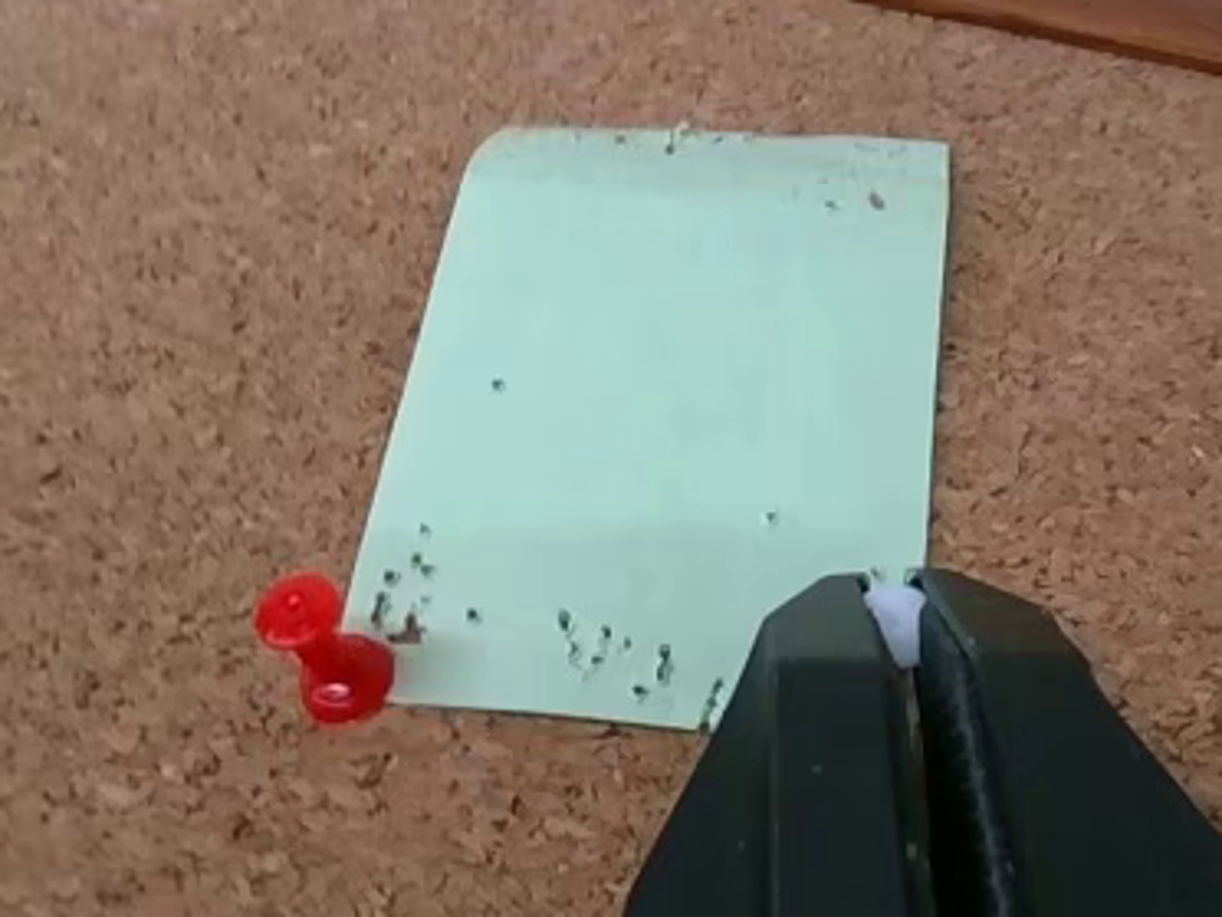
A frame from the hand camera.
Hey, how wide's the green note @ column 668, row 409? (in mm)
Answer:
51
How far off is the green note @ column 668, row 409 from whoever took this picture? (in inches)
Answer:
4.6
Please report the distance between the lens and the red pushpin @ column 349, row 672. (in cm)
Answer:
10.5
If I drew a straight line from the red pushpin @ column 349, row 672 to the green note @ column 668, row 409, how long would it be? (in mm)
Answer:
36
